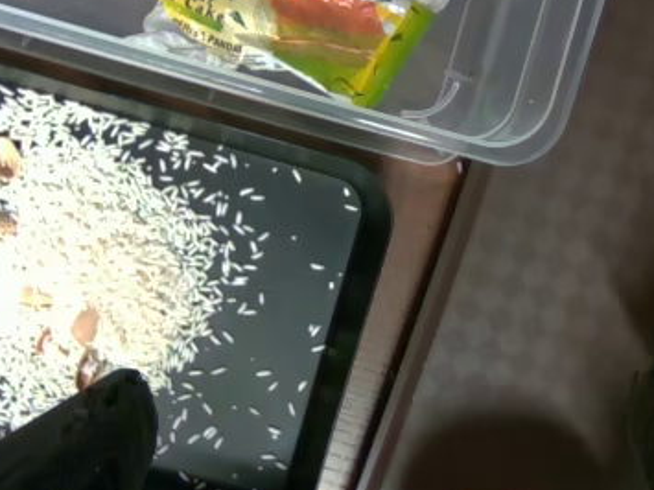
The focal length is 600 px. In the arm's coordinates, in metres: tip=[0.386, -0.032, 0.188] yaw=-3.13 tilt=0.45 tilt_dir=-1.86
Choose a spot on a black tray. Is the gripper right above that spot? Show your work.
Black tray: at (328, 233)
Going straight down, the gripper lands at: (328, 246)
Error right in the picture ≈ 0.001 m
Error up in the picture ≈ 0.007 m
Picture right, in the arm's axes = (cos(yaw), sin(yaw)) = (cos(-3.13), sin(-3.13)) = (-1.000, -0.012)
Picture up, in the arm's axes = (-sin(yaw), cos(yaw)) = (0.012, -1.000)
Move = error right * picture right + error up * picture up = 0.001 * (-1.000, -0.012) + 0.007 * (0.012, -1.000) = (-0.001, -0.007) m
New position = tip + move = (0.386, -0.032) + (-0.001, -0.007) = (0.385, -0.039) m
Distance to move = sqrt((-0.001)^2 + (-0.007)^2) = 0.007 m
Lined up (within 0.02 m)? 0.007 < 0.02, so yes
